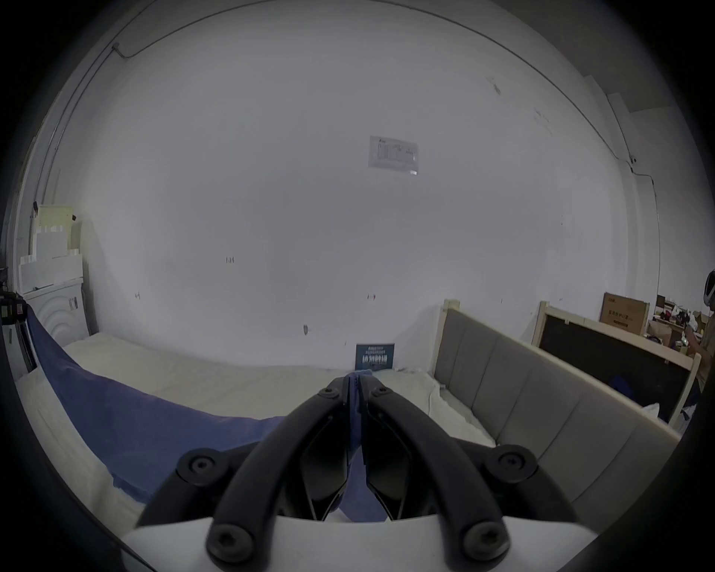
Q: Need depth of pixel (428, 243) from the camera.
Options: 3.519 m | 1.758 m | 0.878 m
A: 0.878 m
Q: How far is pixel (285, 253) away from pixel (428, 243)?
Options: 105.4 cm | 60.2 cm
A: 60.2 cm
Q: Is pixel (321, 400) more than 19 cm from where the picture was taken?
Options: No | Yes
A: No
